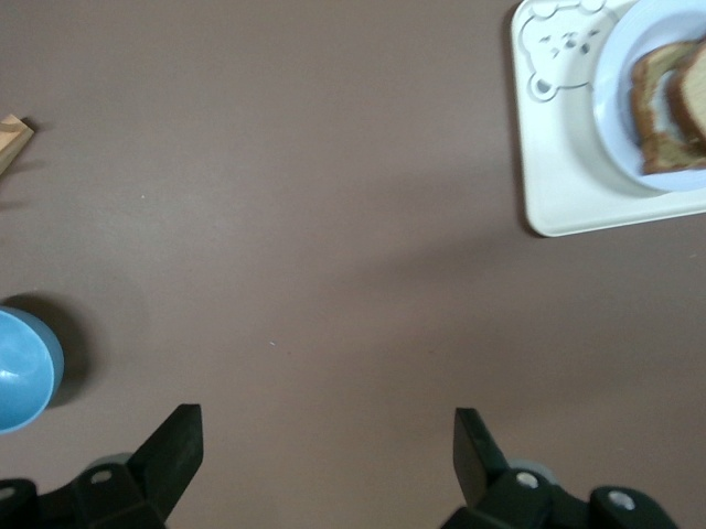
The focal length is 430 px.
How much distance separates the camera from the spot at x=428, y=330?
Approximately 51.5 cm.

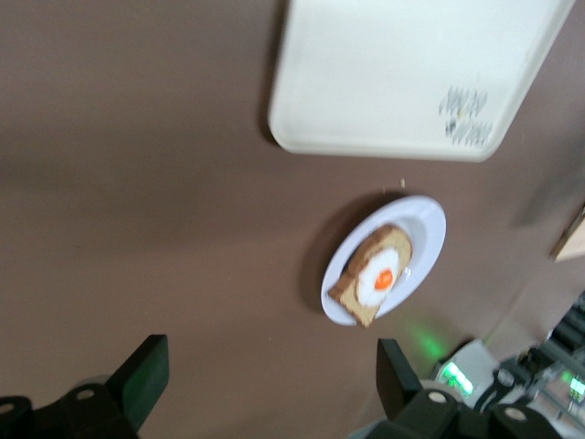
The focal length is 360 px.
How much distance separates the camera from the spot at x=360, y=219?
Approximately 47.7 cm.

